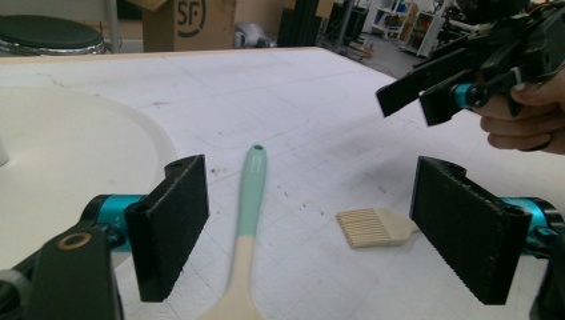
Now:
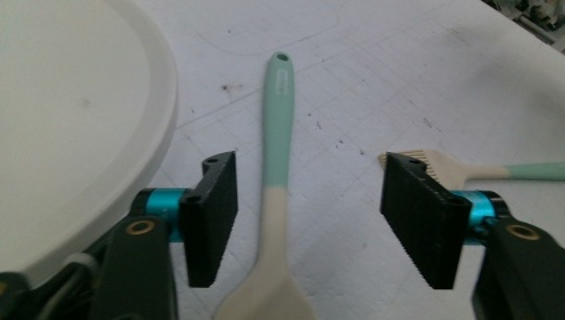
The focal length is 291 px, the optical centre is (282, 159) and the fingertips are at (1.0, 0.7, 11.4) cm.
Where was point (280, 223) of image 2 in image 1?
[247, 261]
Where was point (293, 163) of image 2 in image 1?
[262, 221]
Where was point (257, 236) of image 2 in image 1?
[229, 273]
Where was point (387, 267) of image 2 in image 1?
[338, 299]
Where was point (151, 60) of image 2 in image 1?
[159, 154]
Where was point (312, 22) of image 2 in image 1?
[285, 122]
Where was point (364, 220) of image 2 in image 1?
[320, 263]
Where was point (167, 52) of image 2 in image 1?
[171, 148]
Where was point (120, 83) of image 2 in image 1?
[136, 168]
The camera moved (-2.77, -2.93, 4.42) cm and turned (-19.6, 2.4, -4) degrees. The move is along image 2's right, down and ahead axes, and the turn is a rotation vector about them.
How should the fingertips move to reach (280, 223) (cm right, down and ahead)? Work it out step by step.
Match in image 1: (247, 261)
Lens distortion: small
Without the rotation = (247, 261) rotated by (19.6, -2.4, 4) degrees = (233, 155)
Disparity in y = 155 - 223 = -68 px
Pixels from centre = 155 - 159 = -4 px
Depth = (focal length * move down - pixels from centre * move ahead) / disparity = (291 * (-2.93) - (-4) * 4.42) / (-68) = (-852.63 - (-17.68)) / (-68) = -834.95 / (-68) = 12.3 cm
Right of the camera = (x - centre x) * depth / focal length = (280 - 282) * 12.3 / 291 = -0.1 cm
Down from the camera = (y - centre y) * depth / focal length = (223 - 159) * 12.3 / 291 = 2.7 cm
Offset = (right, down, depth) - fingertips = (-0.1, 2.7, 12.3) - (1.0, 0.7, 11.4) = (-1.1, 2.0, 0.9) cm
Between the fingers? no
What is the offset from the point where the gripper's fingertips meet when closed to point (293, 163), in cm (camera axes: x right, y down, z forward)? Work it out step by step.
Match in image 1: (262, 221)
Lens distortion: small
Without the rotation = (262, 221) rotated by (19.6, -2.4, 4) degrees = (249, 118)
Disparity in y = 118 - 163 = -45 px
Pixels from centre = 118 - 159 = -41 px
Depth = (focal length * move down - pixels from centre * move ahead) / disparity = (291 * (-2.93) - (-41) * 4.42) / (-45) = (-852.63 - (-181.22)) / (-45) = -671.41 / (-45) = 14.9 cm
Right of the camera = (x - centre x) * depth / focal length = (293 - 282) * 14.9 / 291 = 0.6 cm
Down from the camera = (y - centre y) * depth / focal length = (163 - 159) * 14.9 / 291 = 0.2 cm
Offset = (right, down, depth) - fingertips = (0.6, 0.2, 14.9) - (1.0, 0.7, 11.4) = (-0.4, -0.5, 3.5) cm
Between the fingers? no
